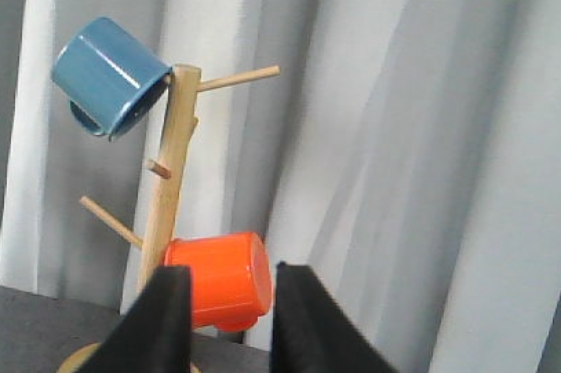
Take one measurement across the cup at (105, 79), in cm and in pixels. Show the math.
True span ~ 7.6 cm
Edges: (66, 47), (145, 112)
Span in pixels = sqrt((145 - 66)**2 + (112 - 47)**2) = 102 px
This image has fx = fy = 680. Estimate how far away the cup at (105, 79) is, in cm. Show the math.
Distance = focal length * true span / span in pixels = 680 * 7.6 / 102 = 50.7 cm
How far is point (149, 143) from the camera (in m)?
0.657
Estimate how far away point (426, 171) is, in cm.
62.1
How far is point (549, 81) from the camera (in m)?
0.560
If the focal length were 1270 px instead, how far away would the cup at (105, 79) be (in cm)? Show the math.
Distance = focal length * true span / span in pixels = 1270 * 7.6 / 102 = 94.6 cm
